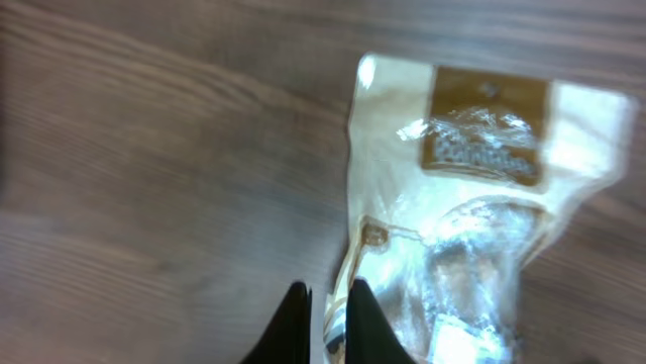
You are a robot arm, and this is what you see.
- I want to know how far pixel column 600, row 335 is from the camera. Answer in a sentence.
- Looking through the camera, pixel column 600, row 335 is about 227 millimetres away.
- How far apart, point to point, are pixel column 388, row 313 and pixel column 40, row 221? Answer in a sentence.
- The 3D distance between pixel column 388, row 313 and pixel column 40, row 221 comes to 283 millimetres.
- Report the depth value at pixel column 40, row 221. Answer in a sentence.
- Along the camera's viewing axis, pixel column 40, row 221 is 264 millimetres out.
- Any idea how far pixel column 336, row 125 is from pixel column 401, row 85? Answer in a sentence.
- From pixel column 336, row 125 to pixel column 401, row 85 it is 46 millimetres.
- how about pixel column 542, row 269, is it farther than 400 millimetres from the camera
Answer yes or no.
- No.
